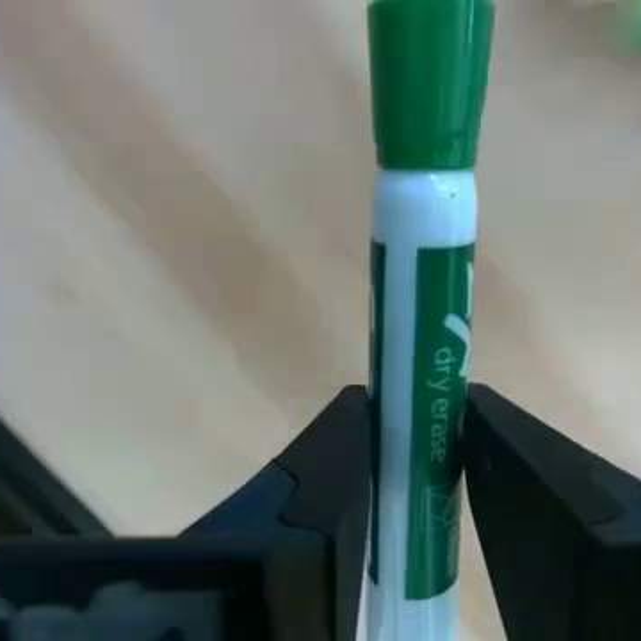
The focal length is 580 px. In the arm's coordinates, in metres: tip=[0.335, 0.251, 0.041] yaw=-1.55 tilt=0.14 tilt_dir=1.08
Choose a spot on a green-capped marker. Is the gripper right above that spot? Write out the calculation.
Green-capped marker: pixel (421, 283)
Going straight down, the gripper lands at: (426, 414)
Offset right in the picture ~ -0.001 m
Offset up in the picture ~ 0.029 m
Picture right, in the arm's axes = (cos(yaw), sin(yaw)) = (cos(-1.55), sin(-1.55)) = (0.021, -1.000)
Picture up, in the arm's axes = (-sin(yaw), cos(yaw)) = (1.000, 0.021)
Move = offset right * picture right + offset up * picture up = -0.001 * (0.021, -1.000) + 0.029 * (1.000, 0.021) = (0.029, 0.002) m
New position = tip + move = (0.335, 0.251) + (0.029, 0.002) = (0.364, 0.253) m
Distance to move = sqrt(0.029**2 + 0.002**2) = 0.029 m
Lined up (within 0.02 m)? 0.029 >= 0.02, so no
